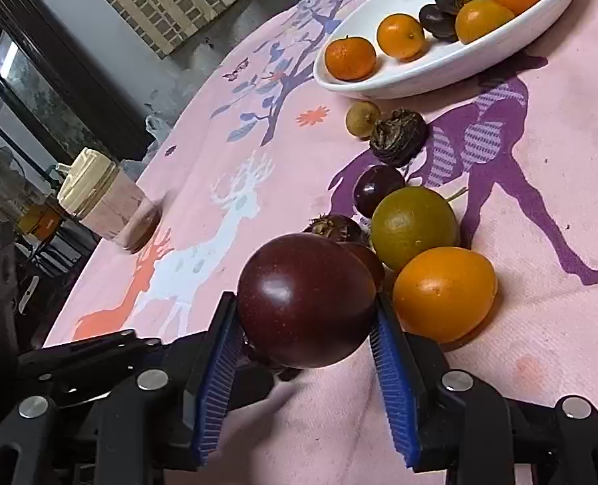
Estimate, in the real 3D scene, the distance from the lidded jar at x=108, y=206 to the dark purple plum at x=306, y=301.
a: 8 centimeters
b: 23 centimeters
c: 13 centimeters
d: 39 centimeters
d
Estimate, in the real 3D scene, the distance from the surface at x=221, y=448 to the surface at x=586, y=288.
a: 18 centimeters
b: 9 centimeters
a
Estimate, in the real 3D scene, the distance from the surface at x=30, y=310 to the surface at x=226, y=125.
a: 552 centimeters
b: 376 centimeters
b
